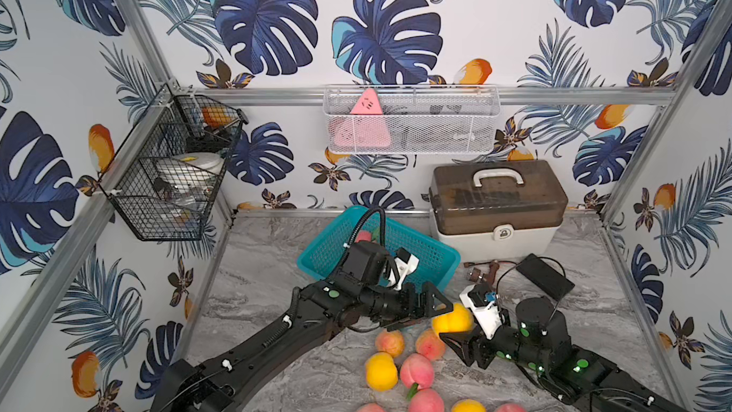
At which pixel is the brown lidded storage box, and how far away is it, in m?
(481, 209), 0.950 m
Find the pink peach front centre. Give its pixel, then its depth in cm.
(426, 406), 80.6 cm
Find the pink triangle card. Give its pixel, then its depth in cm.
(360, 135), 90.4 cm
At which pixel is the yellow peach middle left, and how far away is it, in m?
(382, 373), 0.858 m
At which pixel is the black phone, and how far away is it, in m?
(556, 286), 1.060 m
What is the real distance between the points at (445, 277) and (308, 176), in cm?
52.6
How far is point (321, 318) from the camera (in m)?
0.563
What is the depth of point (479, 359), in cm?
68.8
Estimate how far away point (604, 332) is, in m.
0.987
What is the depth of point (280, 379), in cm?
90.8
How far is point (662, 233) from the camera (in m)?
1.027
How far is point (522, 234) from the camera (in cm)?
102.6
